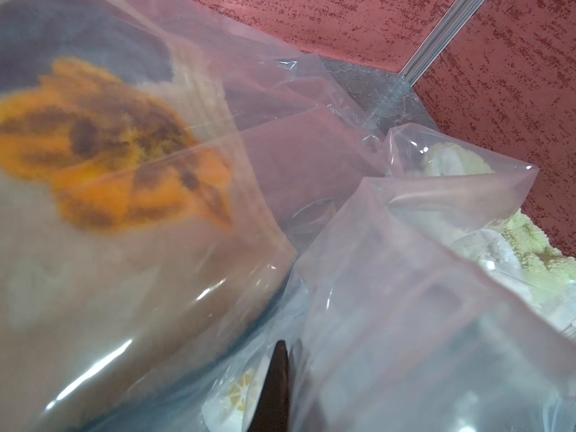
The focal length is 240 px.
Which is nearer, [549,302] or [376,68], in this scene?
[549,302]

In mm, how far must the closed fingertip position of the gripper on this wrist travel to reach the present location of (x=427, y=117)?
565

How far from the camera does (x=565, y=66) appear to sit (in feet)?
1.298

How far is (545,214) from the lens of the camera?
0.438 metres

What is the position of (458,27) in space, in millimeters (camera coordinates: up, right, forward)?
(375, 361, 508)

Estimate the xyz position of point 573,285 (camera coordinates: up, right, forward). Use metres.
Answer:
(-0.075, 0.328, 0.277)

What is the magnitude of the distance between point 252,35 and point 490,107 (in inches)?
19.02

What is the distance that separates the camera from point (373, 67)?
1.834ft

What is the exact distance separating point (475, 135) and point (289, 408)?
638 millimetres

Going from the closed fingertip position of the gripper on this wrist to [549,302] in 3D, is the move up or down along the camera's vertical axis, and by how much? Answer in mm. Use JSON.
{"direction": "down", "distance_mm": 39}

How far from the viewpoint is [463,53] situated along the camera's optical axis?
1.686ft

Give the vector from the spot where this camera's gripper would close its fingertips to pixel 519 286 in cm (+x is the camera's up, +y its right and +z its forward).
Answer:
(-2.1, 25.0, 16.5)

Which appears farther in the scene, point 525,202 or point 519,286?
point 525,202

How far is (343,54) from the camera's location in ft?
1.639

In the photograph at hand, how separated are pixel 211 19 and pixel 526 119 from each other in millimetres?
571

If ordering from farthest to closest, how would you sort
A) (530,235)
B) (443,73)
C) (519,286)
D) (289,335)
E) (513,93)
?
(443,73) → (513,93) → (530,235) → (519,286) → (289,335)

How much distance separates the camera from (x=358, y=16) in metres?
0.436

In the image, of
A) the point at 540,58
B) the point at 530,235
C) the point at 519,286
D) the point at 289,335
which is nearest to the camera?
the point at 289,335

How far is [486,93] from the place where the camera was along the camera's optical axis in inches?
19.25

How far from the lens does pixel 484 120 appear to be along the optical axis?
499 mm

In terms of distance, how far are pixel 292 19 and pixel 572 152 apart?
513mm

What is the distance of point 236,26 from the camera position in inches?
14.68

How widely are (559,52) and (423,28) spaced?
23.3 centimetres

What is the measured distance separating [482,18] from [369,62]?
0.220m

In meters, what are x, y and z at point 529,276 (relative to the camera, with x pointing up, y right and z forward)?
(-0.062, 0.264, 0.264)
